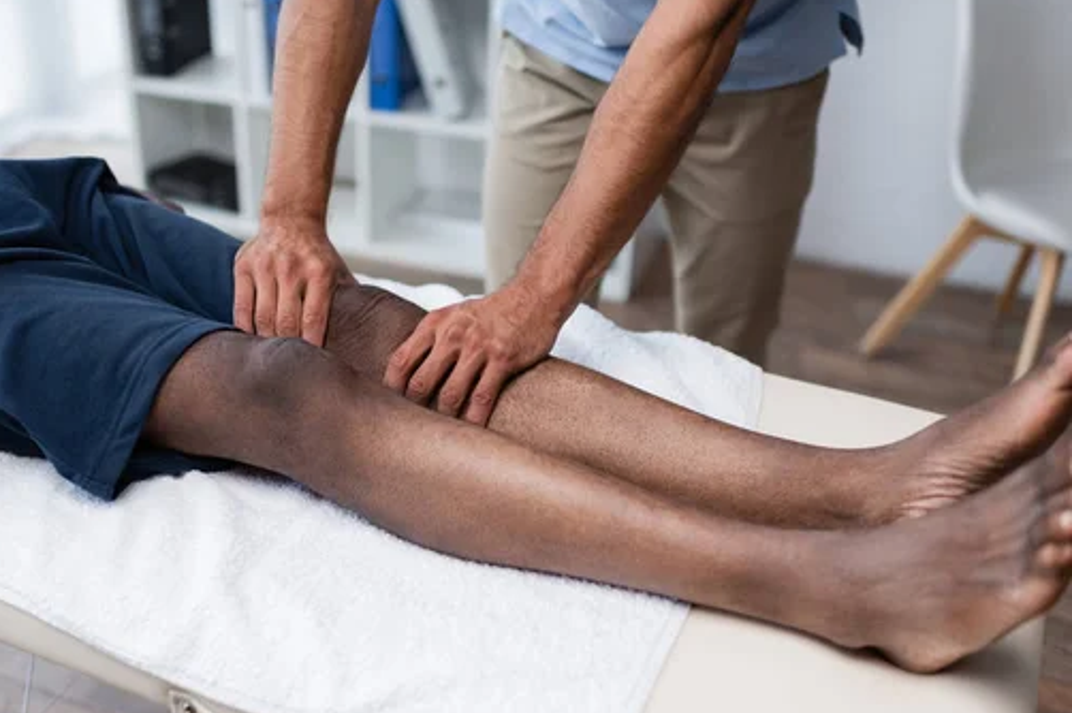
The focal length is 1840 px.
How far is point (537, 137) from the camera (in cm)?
276.2
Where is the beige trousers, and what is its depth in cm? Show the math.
Pixel: (699, 195)
Endpoints: (494, 131), (793, 233)
Size in pixels = √((793 − 494)² + (233 − 131)²) = 316 px
True size ≈ 47.4 cm
Depth = focal length × true size / size in pixels = 1840 × 47.4 / 316 = 276.0 cm
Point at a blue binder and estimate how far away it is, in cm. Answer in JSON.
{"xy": [389, 56], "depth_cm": 374.7}
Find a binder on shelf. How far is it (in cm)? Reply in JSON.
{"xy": [436, 50], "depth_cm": 367.4}
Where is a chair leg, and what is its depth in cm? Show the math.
Pixel: (921, 287)
Endpoints: (863, 353), (979, 220)
Size in pixels = √((979 − 863)² + (353 − 220)²) = 176 px
True size ≈ 33.9 cm
Depth = focal length × true size / size in pixels = 1840 × 33.9 / 176 = 354.4 cm
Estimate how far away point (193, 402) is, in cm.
226.5
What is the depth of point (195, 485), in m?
2.307
